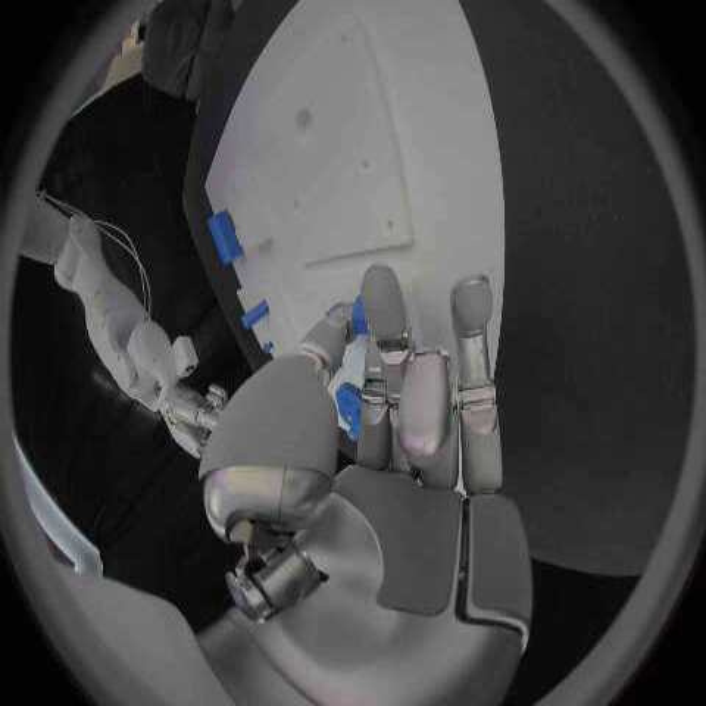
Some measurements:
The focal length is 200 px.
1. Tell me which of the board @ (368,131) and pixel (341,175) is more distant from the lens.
pixel (341,175)
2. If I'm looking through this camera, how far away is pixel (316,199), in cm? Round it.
14 centimeters
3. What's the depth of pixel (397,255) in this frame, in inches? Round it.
5 inches
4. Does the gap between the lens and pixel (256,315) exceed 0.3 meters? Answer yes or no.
no
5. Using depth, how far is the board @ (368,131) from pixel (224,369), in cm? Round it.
143 centimeters
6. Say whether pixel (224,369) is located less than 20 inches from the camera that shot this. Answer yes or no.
no
